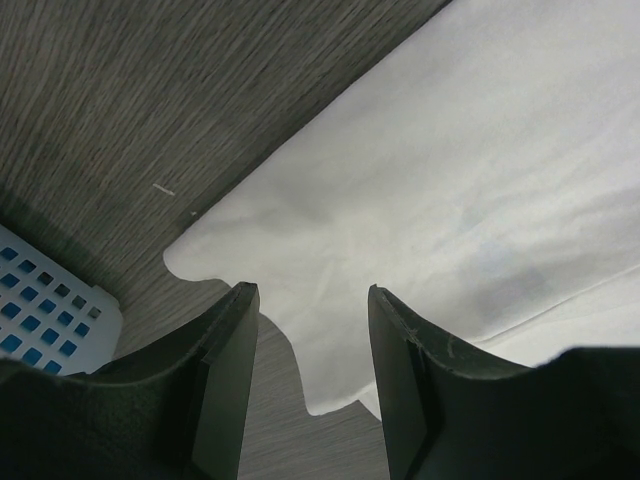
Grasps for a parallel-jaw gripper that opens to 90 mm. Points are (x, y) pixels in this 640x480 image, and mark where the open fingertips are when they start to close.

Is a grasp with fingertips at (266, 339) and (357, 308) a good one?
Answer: No

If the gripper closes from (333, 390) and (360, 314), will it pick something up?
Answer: Yes

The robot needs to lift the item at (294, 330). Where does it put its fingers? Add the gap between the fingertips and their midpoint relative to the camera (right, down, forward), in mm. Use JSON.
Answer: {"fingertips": [[289, 362], [380, 336]], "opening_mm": 62, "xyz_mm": [6, 61, 221]}

